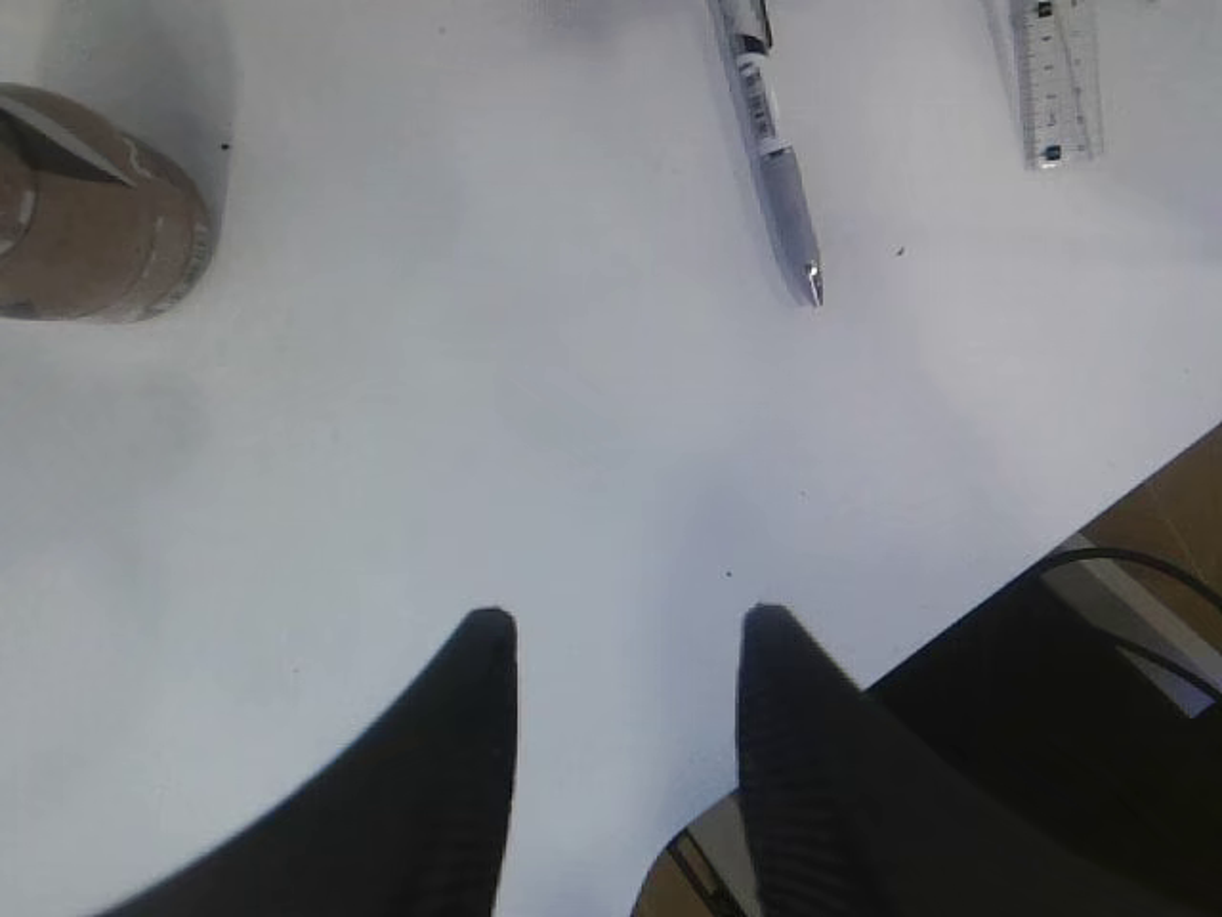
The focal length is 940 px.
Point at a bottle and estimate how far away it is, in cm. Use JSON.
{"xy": [104, 220], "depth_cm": 23.0}
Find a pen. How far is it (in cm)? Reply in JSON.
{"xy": [749, 29], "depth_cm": 32.0}
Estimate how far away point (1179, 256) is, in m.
0.359
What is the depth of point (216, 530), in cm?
32.2
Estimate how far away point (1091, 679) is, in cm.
59.9
